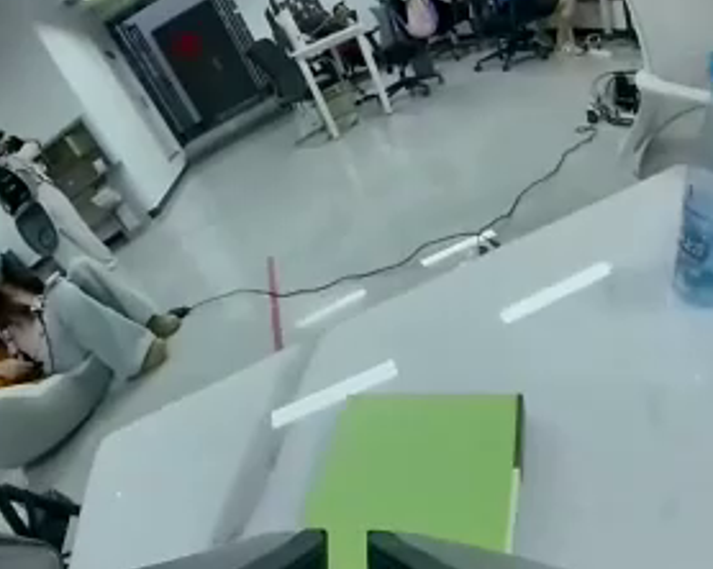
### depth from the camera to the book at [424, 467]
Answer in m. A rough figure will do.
Approx. 0.27 m.

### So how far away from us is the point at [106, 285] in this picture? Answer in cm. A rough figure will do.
Approx. 147 cm.

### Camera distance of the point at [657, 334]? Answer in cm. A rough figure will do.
Approx. 31 cm.

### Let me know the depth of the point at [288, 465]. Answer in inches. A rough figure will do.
Approx. 14 in.

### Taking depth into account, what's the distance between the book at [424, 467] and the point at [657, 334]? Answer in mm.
Approx. 253 mm.

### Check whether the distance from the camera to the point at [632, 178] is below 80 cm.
No.

